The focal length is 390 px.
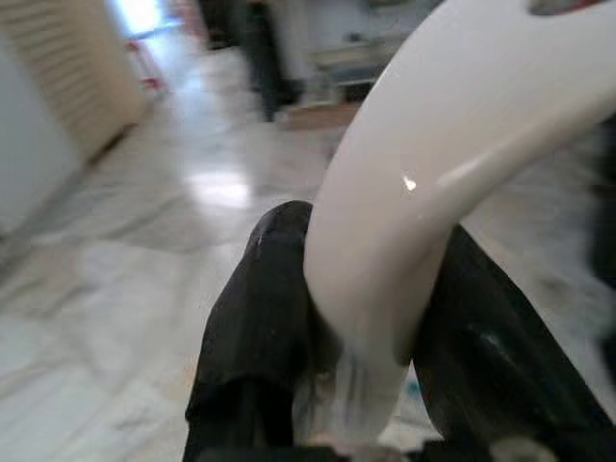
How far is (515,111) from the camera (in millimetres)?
62

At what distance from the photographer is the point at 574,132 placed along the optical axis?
0.239 ft

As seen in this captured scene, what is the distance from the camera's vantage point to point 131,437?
35.23 inches

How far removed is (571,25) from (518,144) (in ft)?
0.06

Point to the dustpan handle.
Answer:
(423,202)

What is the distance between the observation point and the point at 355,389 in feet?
0.24

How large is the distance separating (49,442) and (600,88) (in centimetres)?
120.3

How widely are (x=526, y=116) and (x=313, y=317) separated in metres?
0.05

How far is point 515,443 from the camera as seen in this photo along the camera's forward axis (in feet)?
0.24

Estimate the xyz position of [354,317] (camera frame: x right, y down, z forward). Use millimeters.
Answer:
(8, 14, 61)

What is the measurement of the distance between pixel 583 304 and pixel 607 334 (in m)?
0.09

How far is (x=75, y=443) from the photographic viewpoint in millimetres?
910

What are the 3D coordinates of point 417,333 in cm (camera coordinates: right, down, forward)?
(2.0, 1.8, 6.8)

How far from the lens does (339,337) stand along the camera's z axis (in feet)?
0.21

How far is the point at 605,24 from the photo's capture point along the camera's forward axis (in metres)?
0.06
